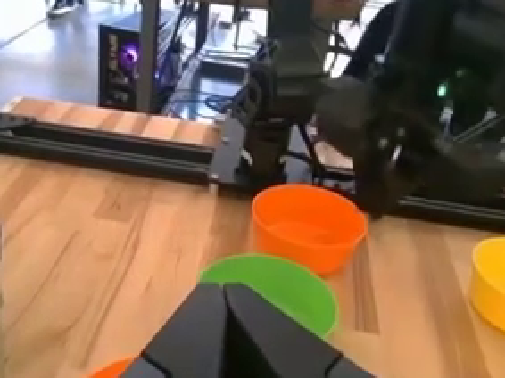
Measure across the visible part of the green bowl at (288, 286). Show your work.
True size ≈ 11.2 cm
Edge pixels: (221, 260), (337, 313)
Apparent size = √((337 - 221)² + (313 - 260)²) = 128 px
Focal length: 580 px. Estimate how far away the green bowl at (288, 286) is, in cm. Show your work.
Depth = focal length × true size / apparent size = 580 × 11.2 / 128 = 50.8 cm
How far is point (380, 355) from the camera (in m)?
0.514
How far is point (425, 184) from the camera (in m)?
0.444
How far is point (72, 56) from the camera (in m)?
3.909
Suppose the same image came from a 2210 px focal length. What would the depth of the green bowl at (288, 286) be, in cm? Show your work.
Depth = focal length × true size / apparent size = 2210 × 11.2 / 128 = 193.4 cm
